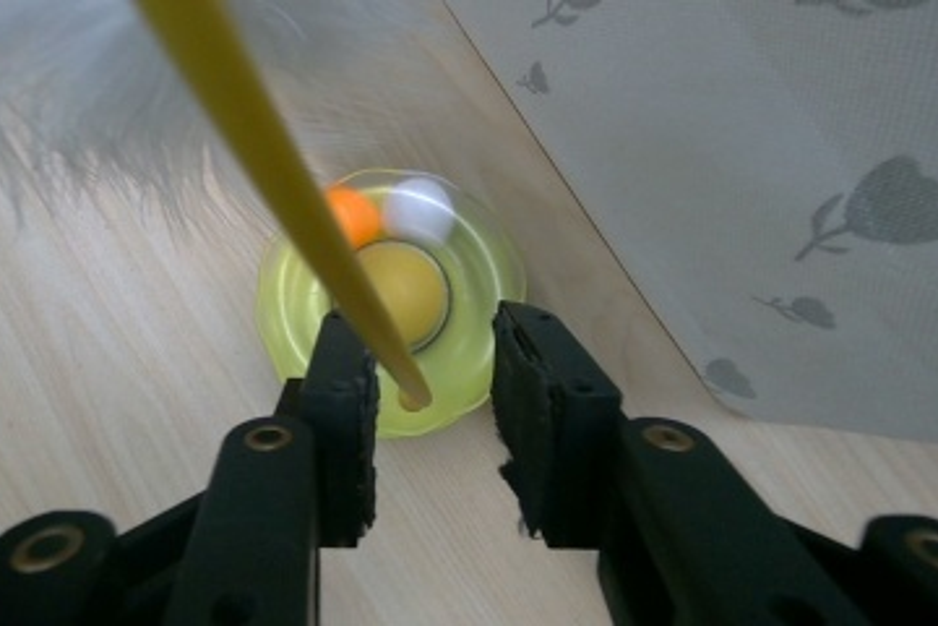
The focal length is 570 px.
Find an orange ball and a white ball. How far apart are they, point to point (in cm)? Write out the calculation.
Orange ball: at (355, 212), depth ≈ 18.1 cm
White ball: at (418, 215), depth ≈ 18.1 cm
Difference in the image plane ≈ 2.0 cm
Depth difference = 18.1 - 18.1 = 0.0 cm
Distance = sqrt(difference in the image plane^2 + depth difference^2) = sqrt(2.0^2 + 0.0^2) = 2.0 cm
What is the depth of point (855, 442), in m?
0.22
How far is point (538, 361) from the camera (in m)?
0.09
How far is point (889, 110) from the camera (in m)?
0.11
